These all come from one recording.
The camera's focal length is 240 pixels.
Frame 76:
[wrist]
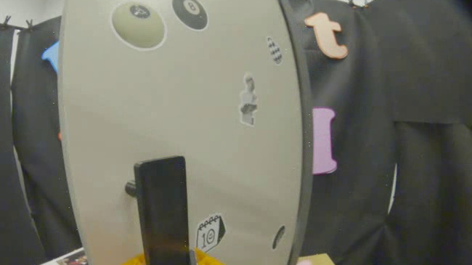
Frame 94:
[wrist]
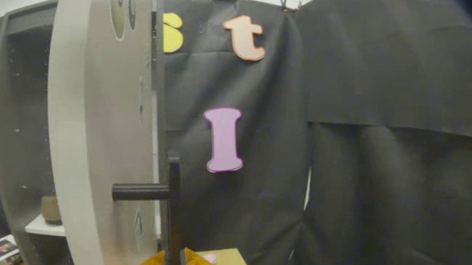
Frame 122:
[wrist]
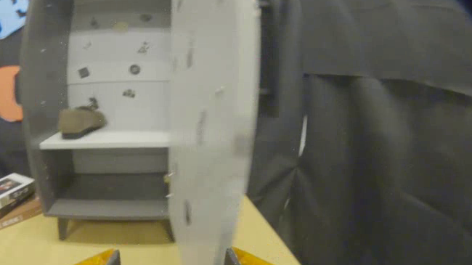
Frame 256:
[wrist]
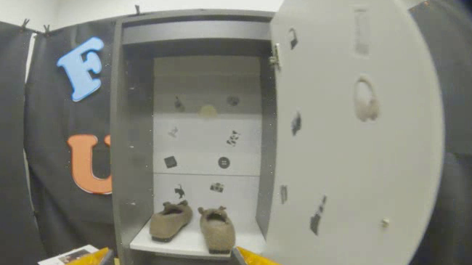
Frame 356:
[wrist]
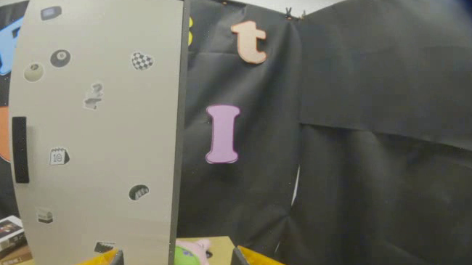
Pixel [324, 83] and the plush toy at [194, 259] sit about 106.2 centimetres from each other.
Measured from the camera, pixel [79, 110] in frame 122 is 49.6 centimetres away.
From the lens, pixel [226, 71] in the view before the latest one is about 79.2 centimetres away.
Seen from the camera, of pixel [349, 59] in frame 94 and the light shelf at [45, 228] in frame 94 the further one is pixel [349, 59] in frame 94.
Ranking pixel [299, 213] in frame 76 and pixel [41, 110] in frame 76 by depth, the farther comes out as pixel [41, 110] in frame 76.
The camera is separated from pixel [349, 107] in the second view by 92.2 centimetres.
